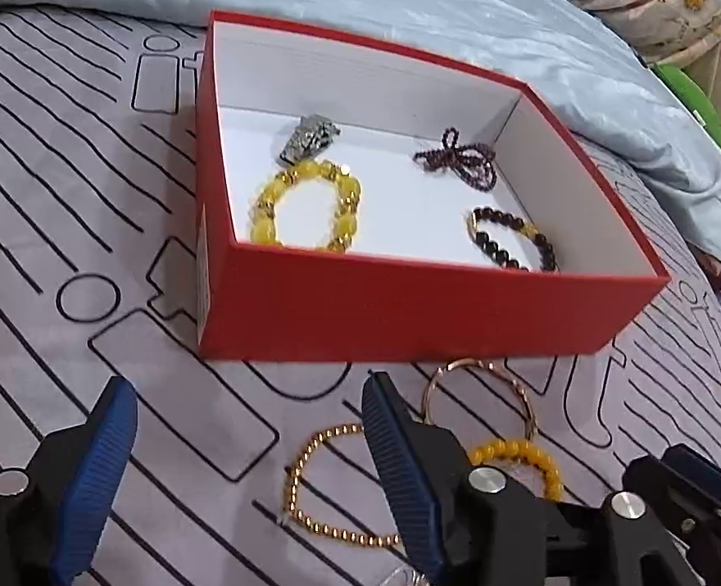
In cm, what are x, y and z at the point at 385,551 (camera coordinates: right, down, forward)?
(1.3, 9.4, 16.8)

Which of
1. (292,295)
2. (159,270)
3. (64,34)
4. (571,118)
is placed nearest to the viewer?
(292,295)

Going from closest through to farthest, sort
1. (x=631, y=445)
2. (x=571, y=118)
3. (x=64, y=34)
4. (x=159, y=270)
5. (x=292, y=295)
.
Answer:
(x=292, y=295), (x=159, y=270), (x=631, y=445), (x=64, y=34), (x=571, y=118)

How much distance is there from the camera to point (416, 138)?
1.129 ft

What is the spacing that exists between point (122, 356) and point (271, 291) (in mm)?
66

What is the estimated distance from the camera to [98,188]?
213 mm

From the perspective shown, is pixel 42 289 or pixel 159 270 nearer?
pixel 42 289

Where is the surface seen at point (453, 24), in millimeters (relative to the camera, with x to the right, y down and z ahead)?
(107, -266, 459)

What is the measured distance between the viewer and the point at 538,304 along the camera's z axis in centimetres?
20.4

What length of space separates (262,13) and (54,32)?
16.1 centimetres

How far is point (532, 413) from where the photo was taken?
0.230m

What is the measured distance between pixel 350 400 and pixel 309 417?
1.9cm

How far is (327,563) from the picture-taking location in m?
0.158

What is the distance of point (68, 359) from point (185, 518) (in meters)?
0.072

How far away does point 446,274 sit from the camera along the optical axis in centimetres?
16.9

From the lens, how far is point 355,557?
0.534 ft

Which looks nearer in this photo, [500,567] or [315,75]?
[500,567]

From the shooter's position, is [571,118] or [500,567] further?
[571,118]

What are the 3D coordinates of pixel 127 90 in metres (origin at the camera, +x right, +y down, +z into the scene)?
(-0.138, -0.124, 0.264)

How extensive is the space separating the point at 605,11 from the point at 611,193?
45.41 inches

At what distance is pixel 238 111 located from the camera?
0.956ft

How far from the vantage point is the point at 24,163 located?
0.660ft

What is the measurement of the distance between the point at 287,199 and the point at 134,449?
0.490 ft
